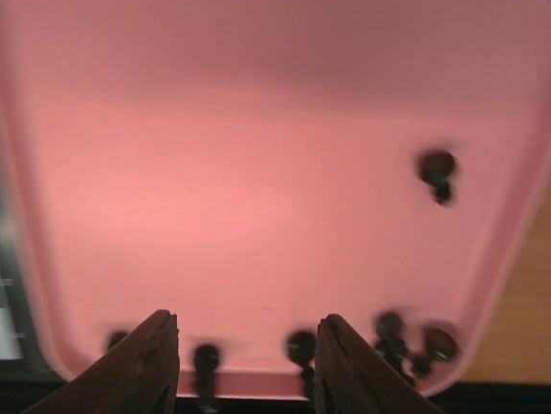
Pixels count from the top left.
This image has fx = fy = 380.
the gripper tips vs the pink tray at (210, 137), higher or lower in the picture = lower
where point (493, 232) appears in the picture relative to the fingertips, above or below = above
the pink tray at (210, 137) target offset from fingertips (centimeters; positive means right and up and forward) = (-1.7, 2.8, 8.1)
